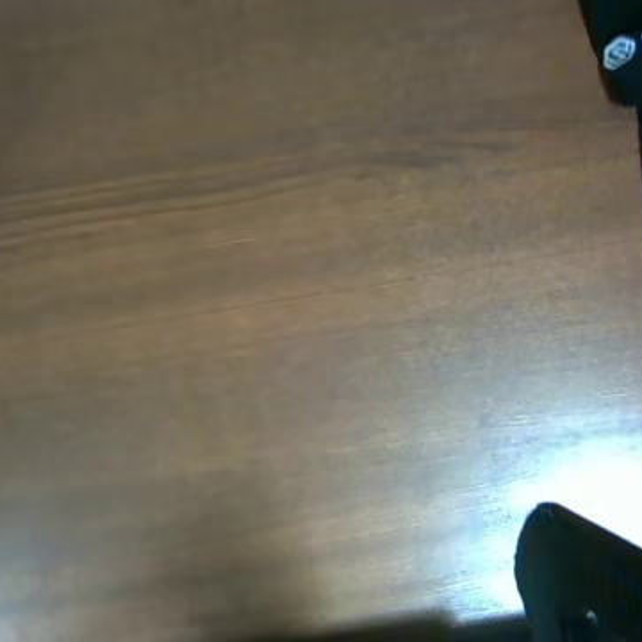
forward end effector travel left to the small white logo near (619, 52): 13.4 in
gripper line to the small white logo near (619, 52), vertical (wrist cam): up: 2.9 in
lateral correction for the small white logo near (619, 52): right
